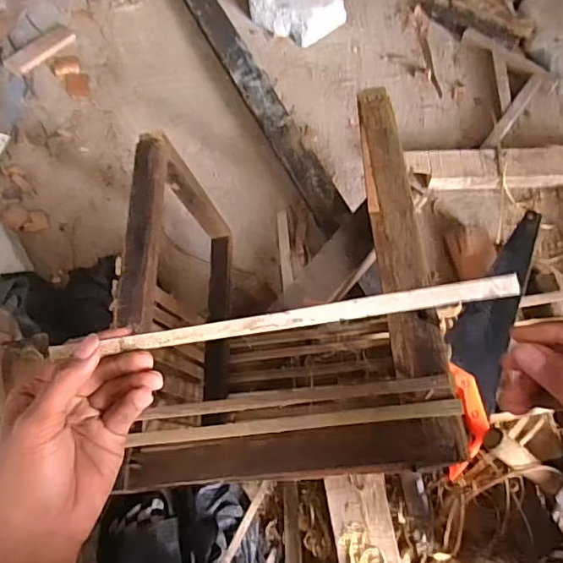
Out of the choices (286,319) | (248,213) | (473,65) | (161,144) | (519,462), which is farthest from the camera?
(473,65)

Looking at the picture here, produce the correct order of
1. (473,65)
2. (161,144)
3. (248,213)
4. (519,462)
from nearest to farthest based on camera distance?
(161,144) < (519,462) < (248,213) < (473,65)

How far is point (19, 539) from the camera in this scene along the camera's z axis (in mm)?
293

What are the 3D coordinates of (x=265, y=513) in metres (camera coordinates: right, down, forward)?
(-0.022, 0.323, 0.727)

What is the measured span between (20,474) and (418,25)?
1.072 meters

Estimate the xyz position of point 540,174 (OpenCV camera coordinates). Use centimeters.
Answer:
(43.8, -18.1, 88.1)

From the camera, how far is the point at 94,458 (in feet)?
1.123

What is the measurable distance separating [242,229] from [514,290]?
63.9 centimetres

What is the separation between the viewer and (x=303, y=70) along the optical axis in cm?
102.3

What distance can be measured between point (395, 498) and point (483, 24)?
0.861 metres

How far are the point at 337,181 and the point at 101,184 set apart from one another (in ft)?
1.384

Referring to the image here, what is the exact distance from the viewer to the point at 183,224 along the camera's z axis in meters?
0.915

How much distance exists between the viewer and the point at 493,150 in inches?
35.48

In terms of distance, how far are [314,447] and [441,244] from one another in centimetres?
54.9

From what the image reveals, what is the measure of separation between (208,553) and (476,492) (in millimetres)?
357

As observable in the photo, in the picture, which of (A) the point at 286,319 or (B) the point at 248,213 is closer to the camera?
(A) the point at 286,319

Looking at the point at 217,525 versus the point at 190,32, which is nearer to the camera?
the point at 217,525

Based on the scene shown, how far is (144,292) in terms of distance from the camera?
19.73 inches

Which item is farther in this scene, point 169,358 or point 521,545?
point 521,545

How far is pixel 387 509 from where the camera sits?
0.668m

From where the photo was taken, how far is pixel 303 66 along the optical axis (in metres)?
1.025

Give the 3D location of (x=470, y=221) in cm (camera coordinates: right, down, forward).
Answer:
(32.5, -10.4, 89.7)

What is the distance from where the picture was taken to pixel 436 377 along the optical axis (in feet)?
1.380
